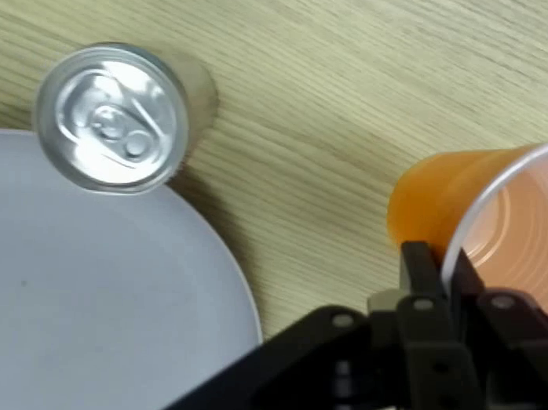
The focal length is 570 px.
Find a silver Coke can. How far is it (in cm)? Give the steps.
Pixel: (125, 107)
Endpoints: (110, 191), (136, 47)
Size in pixels = √((136 − 110)² + (191 − 47)²) = 146 px
True size ≈ 5.4 cm
Distance from the camera = focal length × true size ÷ size in pixels = 570 × 5.4 ÷ 146 = 21.1 cm
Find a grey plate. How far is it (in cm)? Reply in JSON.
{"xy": [38, 301], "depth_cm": 32.9}
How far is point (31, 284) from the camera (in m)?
0.33
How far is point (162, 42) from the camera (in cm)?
29.9
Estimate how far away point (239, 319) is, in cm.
33.7
